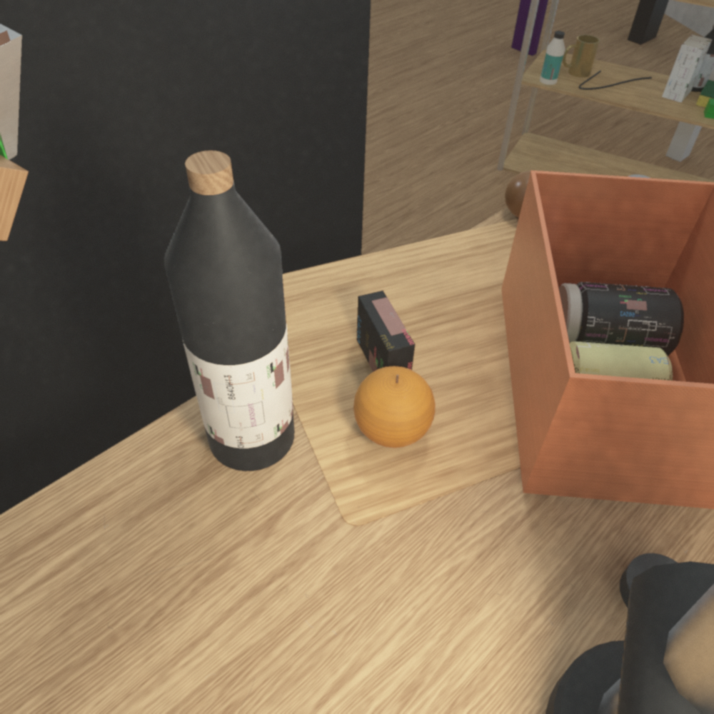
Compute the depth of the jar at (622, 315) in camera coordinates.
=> 27 inches
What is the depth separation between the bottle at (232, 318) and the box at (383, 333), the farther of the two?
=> 7 inches
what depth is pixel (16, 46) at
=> 11 inches
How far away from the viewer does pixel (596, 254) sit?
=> 30 inches
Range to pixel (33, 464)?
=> 42 inches
